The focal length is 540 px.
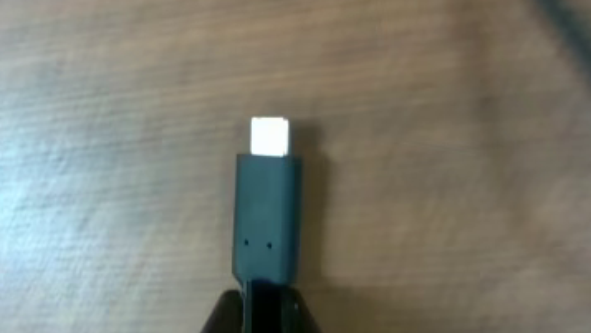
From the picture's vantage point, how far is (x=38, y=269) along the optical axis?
0.11 m

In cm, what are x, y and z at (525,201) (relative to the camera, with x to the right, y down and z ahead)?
(4.1, 0.6, 10.0)

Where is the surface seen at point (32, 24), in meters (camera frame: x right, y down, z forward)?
(-0.059, -0.032, 0.114)

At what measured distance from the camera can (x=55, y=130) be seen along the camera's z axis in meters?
0.11

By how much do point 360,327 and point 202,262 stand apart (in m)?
0.03

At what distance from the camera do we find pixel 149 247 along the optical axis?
107mm

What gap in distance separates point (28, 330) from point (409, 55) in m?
0.09

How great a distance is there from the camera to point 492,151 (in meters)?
0.10

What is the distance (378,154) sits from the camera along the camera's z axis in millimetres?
103

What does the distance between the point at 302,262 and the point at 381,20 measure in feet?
0.16

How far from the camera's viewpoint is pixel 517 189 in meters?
0.10

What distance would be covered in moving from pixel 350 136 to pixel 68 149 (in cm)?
5.9

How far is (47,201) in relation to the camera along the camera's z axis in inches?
4.35

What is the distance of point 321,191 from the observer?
104 mm

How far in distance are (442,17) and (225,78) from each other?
4.4 centimetres

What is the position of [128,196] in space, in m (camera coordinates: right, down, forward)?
(-0.034, 0.006, 0.109)

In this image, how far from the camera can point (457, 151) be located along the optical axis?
10.1 cm

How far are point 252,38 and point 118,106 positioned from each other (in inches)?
1.24
